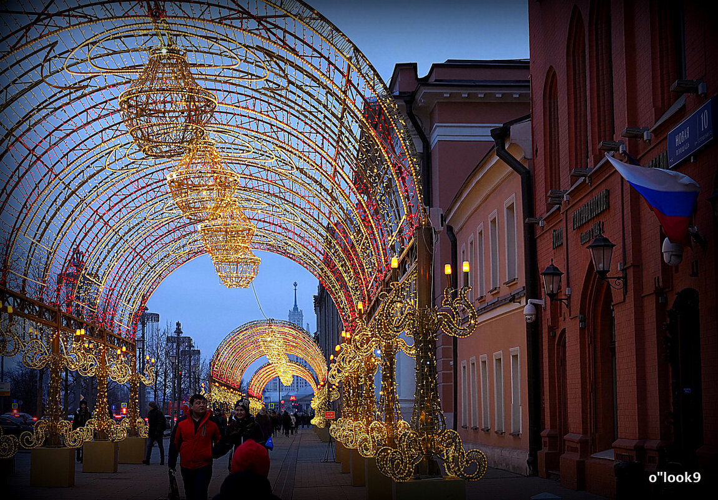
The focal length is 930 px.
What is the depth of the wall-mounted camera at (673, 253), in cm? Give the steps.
Endpoints: (668, 238), (668, 264)
Real span ≈ 33.5 cm
Span in the image = 264 - 238 = 26 px
Depth = focal length × real span / span in the image = 930 × 33.5 / 26 = 1198.3 cm
